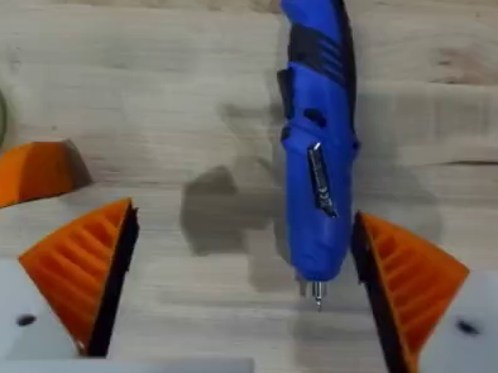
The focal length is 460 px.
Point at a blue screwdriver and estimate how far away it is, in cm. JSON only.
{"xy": [317, 137], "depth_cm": 31.6}
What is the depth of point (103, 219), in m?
0.187
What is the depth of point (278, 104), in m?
0.355
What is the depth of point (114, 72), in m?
0.356
